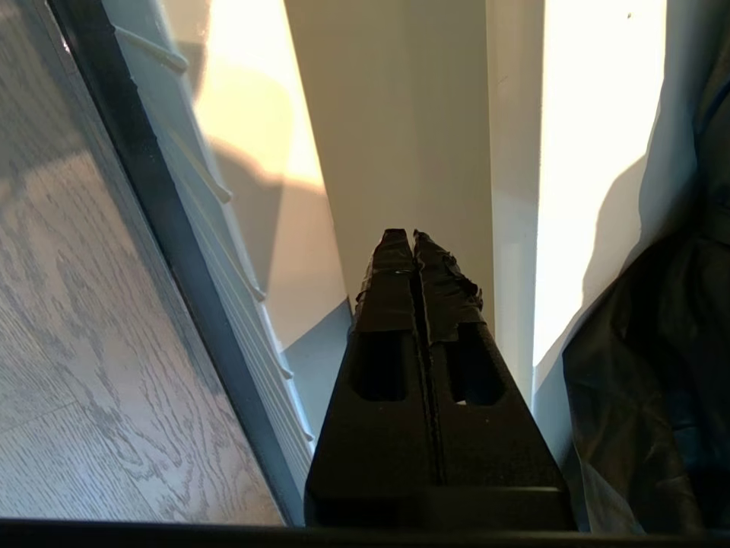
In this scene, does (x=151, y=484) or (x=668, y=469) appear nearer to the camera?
(x=668, y=469)

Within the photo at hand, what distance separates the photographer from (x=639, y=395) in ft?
0.423

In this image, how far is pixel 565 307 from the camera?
138 mm

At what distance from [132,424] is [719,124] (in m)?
0.617

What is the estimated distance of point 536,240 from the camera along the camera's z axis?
12.1 cm

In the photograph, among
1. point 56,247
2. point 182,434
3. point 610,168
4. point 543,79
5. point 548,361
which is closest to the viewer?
point 543,79

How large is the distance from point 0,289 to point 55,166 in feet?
0.420

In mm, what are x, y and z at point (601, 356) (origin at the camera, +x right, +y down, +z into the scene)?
(66, 23, 137)

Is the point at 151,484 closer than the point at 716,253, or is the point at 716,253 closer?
the point at 716,253

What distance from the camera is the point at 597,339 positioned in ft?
0.455

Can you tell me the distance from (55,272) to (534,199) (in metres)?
0.482

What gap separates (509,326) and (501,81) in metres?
0.070

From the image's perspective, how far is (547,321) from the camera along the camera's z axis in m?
0.138

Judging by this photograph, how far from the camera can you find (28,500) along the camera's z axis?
54.8 centimetres

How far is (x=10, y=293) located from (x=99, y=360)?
0.111 metres

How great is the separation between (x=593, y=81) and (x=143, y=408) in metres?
0.593

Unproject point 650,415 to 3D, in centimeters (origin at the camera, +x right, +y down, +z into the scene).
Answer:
(7.4, 3.7, 12.7)

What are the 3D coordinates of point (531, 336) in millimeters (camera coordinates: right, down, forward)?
(48, 18, 140)

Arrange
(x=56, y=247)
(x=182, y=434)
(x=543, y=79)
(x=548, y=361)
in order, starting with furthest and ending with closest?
(x=182, y=434)
(x=56, y=247)
(x=548, y=361)
(x=543, y=79)

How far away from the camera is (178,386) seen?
22.81 inches

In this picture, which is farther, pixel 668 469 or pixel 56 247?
pixel 56 247

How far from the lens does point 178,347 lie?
0.558m

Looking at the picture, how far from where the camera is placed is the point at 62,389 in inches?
20.22
